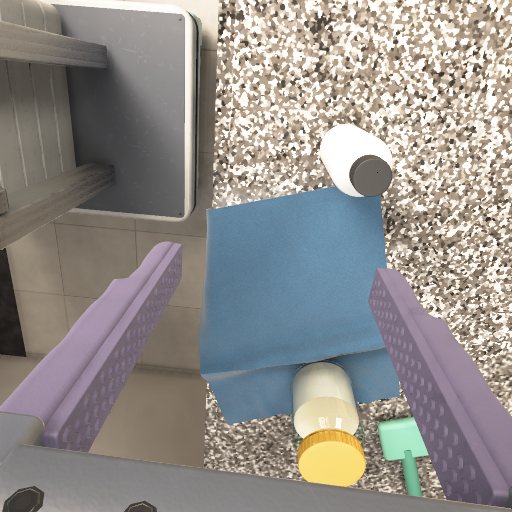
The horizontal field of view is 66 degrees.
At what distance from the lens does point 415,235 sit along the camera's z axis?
1.586ft

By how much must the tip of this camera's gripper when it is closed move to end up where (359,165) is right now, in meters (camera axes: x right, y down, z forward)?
(0.070, -0.076, 0.131)

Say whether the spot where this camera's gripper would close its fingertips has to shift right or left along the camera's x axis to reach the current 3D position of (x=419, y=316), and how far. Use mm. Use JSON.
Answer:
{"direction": "right", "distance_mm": 44}

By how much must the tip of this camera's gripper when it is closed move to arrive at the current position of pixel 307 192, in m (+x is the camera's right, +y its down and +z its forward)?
(0.053, -0.083, 0.301)

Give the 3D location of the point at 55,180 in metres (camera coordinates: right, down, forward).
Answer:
(-0.464, -0.175, 0.910)

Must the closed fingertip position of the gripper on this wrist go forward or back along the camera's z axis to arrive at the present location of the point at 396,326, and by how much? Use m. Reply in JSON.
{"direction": "back", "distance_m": 0.037}

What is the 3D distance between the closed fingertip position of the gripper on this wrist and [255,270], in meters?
0.347

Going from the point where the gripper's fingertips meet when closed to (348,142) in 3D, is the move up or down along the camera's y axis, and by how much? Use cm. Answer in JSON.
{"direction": "up", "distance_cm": 10.4}

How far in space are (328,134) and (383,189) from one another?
14.4cm

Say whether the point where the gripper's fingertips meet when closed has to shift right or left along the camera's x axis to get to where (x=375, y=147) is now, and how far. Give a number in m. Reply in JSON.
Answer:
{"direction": "right", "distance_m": 0.090}

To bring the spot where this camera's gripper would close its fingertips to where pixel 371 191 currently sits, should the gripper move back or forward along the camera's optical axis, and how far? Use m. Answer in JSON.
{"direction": "forward", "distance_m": 0.138}

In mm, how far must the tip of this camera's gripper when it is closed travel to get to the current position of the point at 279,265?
342

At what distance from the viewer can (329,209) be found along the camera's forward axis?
0.476 m

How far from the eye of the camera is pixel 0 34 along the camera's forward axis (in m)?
0.623

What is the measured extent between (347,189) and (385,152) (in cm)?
4.3

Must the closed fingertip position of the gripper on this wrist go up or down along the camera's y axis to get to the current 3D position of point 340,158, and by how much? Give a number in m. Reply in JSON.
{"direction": "up", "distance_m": 0.090}

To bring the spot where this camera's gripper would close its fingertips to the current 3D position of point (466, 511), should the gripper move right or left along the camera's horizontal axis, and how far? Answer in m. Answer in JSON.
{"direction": "right", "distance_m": 0.021}

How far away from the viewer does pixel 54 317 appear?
62.85 inches

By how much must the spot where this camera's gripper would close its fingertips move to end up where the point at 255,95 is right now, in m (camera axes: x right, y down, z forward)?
(-0.009, -0.184, 0.265)

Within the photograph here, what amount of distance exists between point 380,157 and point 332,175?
0.144 feet
